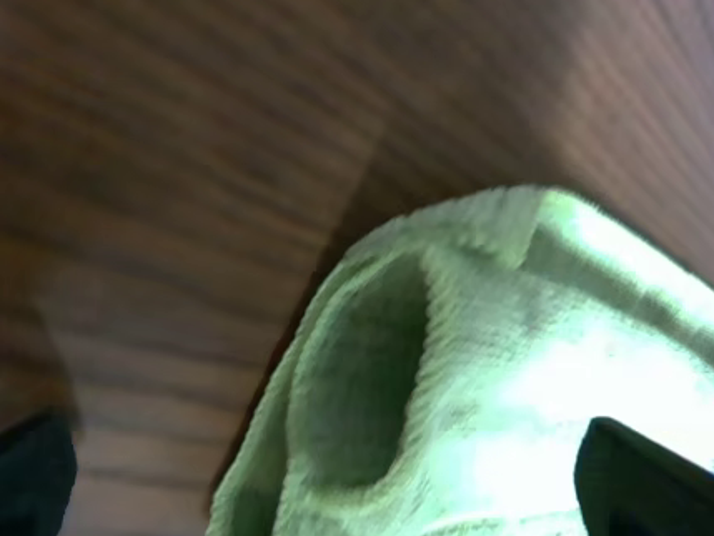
> Please state the horizontal and vertical adjustment that aligns the gripper's axis with the cloth at (506, 323). Reply in plain English.
Relative to where the gripper currently aims, the cloth at (506, 323) lies 41 mm right and 6 mm up.
> how far do I still have to push forward to be even with the cloth at (506, 323)
Reply in plain English.
The approach-axis offset between the TCP and the cloth at (506, 323) is 28 mm.
